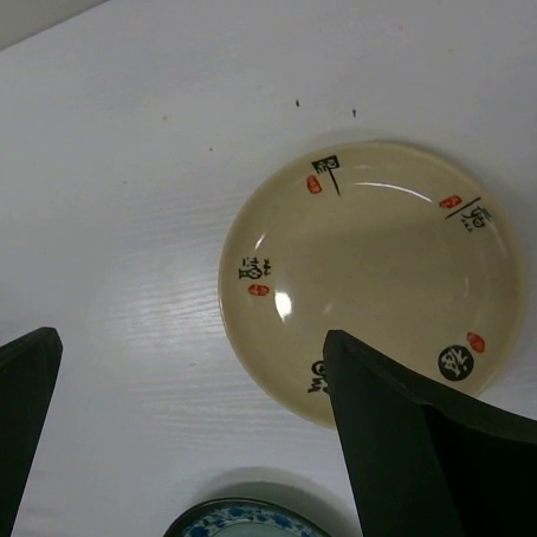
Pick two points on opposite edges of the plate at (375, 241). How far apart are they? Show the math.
Actual span ≈ 15.2 cm
Opposite edges: (221, 310), (517, 246)
Span in pixels = √((517 - 221)² + (310 - 246)²) = 303 px
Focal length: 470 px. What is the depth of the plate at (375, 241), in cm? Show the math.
Depth = focal length × actual span / span in pixels = 470 × 15.2 / 303 = 23.6 cm
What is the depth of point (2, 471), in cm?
11.0
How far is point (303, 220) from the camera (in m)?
0.260
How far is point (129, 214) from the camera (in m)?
0.309
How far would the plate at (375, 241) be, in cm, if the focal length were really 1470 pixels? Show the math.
Depth = focal length × actual span / span in pixels = 1470 × 15.2 / 303 = 73.7 cm
